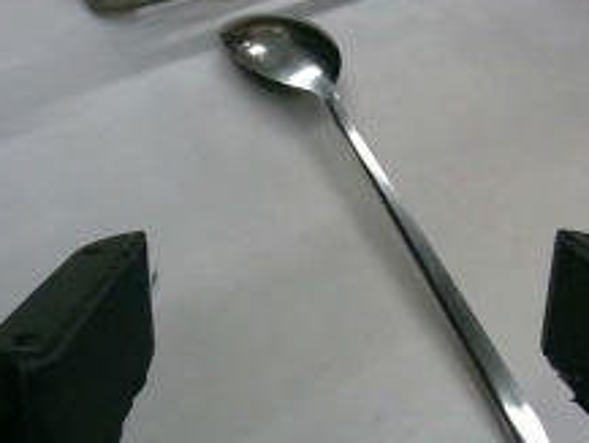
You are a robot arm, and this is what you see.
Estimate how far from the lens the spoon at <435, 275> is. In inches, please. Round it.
7 inches
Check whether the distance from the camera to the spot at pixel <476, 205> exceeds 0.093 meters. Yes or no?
yes
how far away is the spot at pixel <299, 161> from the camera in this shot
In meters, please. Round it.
0.19 meters
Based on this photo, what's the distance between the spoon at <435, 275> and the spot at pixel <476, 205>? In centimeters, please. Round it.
3 centimeters
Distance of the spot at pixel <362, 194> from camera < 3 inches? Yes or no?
no
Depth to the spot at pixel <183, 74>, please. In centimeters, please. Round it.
20 centimeters
